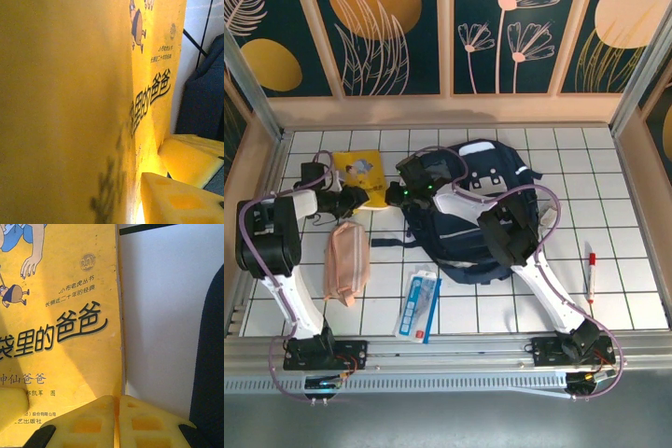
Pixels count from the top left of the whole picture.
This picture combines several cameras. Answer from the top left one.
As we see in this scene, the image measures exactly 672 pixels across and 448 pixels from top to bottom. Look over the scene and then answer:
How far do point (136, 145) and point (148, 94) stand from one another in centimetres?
2.9

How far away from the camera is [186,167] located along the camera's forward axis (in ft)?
0.411

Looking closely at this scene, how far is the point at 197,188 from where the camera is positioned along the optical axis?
73 millimetres

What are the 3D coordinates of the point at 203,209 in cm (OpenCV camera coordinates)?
(2.9, 3.1, 6.1)

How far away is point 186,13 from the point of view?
0.528ft

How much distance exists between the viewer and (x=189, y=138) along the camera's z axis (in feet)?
0.492

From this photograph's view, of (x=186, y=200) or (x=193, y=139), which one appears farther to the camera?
(x=193, y=139)

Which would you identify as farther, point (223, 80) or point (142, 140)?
point (223, 80)

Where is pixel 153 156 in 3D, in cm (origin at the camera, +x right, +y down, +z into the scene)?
(2.8, 3.0, 13.3)

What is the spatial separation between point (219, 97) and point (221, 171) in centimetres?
8.0

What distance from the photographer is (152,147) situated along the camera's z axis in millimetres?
128

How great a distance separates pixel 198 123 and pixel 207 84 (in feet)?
0.115

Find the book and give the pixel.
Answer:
(50,110)

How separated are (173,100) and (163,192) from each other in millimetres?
109

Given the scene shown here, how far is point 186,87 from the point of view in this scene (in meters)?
0.178

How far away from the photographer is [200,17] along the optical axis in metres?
0.178

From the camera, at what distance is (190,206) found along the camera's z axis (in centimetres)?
7.0

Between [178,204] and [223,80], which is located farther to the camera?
[223,80]
